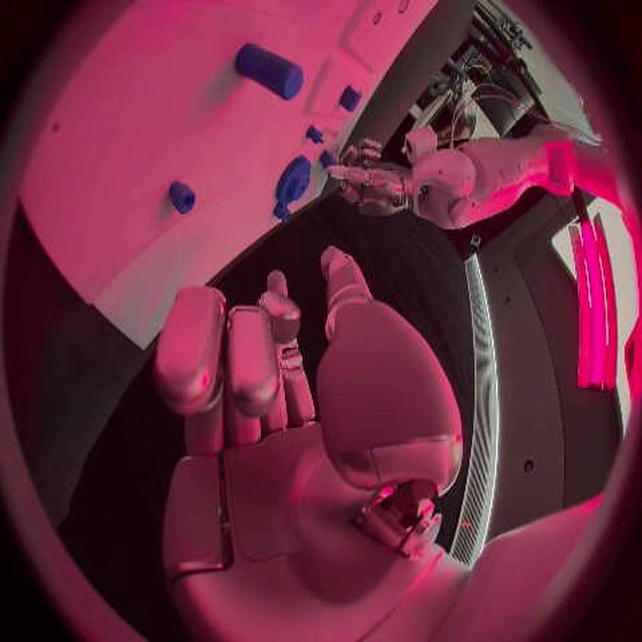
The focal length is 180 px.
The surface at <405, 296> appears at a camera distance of 100.1 cm.
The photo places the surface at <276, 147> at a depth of 14.7 cm.
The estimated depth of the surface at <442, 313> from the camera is 116.8 cm.
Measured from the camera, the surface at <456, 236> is 200.6 cm away.
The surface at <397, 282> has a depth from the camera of 100.5 cm.
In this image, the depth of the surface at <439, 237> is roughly 177.1 cm.
